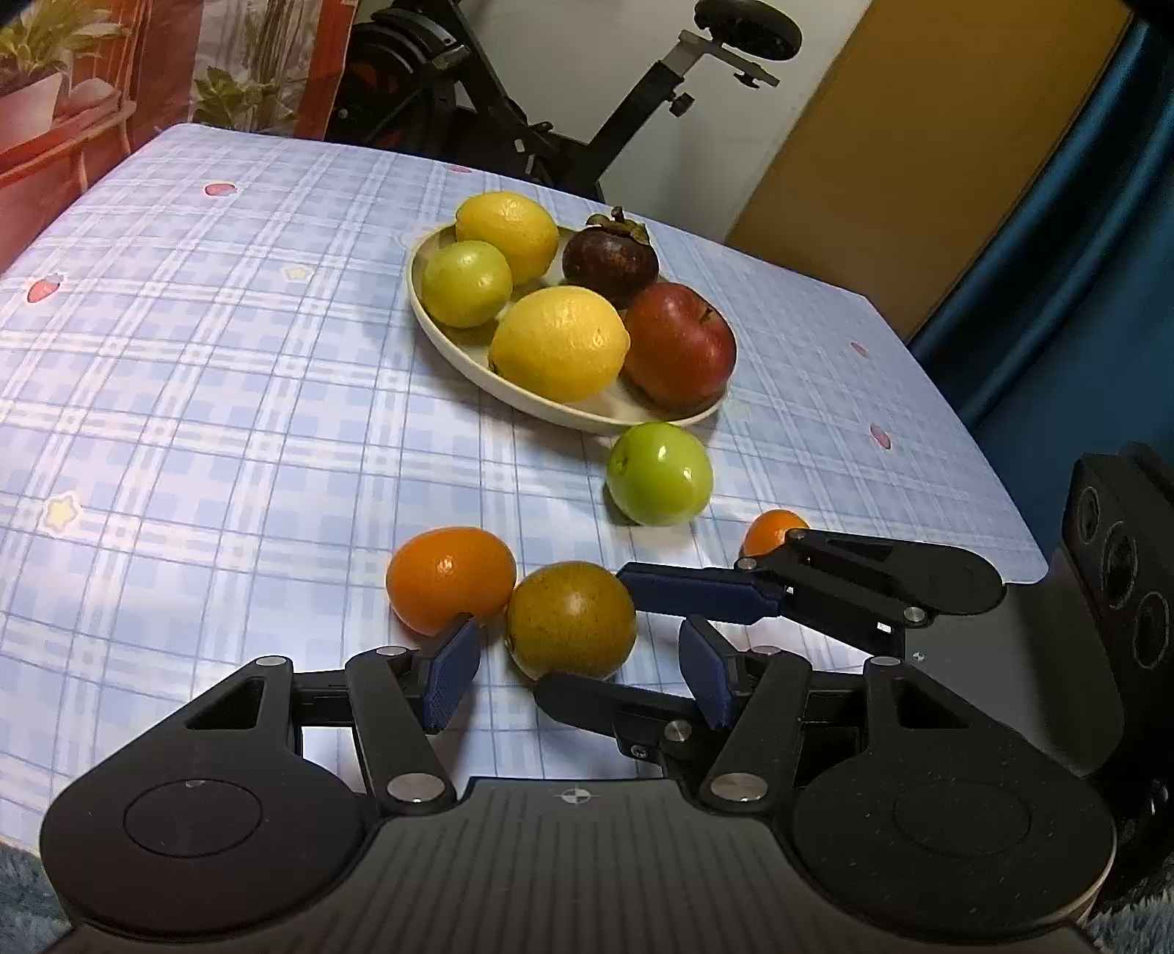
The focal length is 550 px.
Judging by the image, how wide do you think the green apple near (661, 474) is? In inches, please.
=> 1.7
Give me the width of the red apple near (679, 346), please. In inches, please.
=> 2.5
Kindly provide the distance between the exercise bike near (514, 111) and the blue checked cloth near (221, 382). In inches, please.
=> 39.5
What's the depth to the blue checked cloth? In inches, please.
=> 7.4
